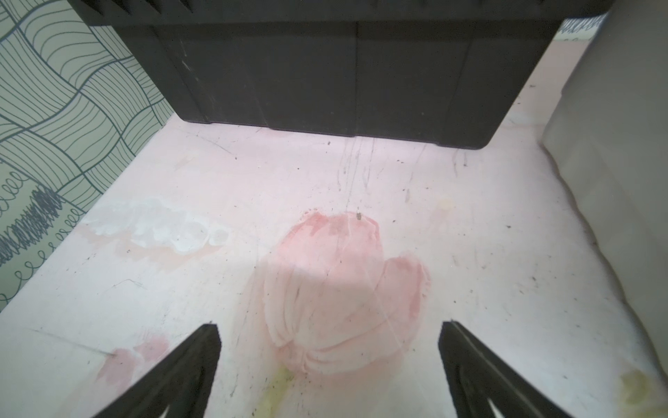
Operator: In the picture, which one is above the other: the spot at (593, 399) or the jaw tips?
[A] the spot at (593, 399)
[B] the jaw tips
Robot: [B] the jaw tips
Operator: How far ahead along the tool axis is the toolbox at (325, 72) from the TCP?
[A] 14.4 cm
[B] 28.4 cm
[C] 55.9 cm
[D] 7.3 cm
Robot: [A] 14.4 cm
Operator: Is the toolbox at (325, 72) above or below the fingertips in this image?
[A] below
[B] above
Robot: [B] above
